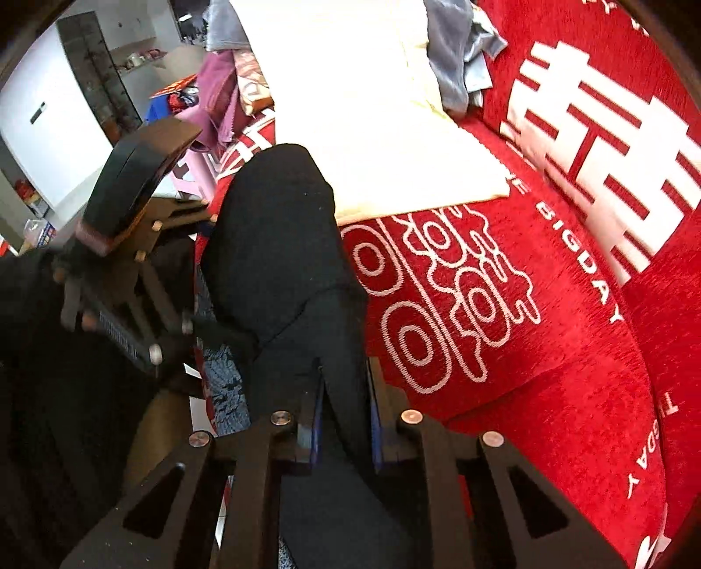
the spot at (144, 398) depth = 22.6 cm
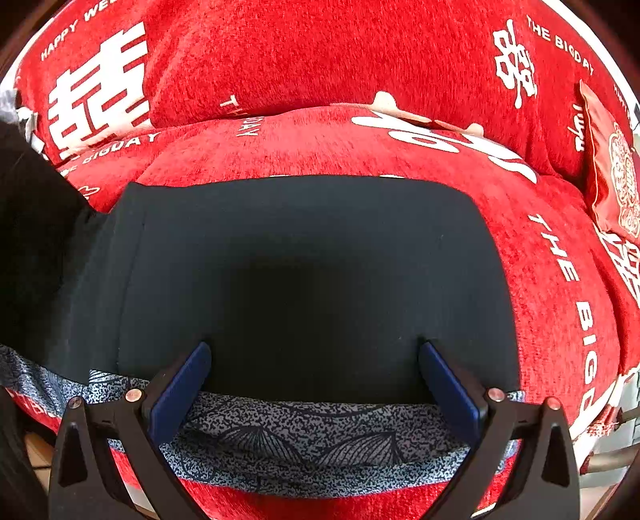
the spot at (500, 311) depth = 11.1 cm
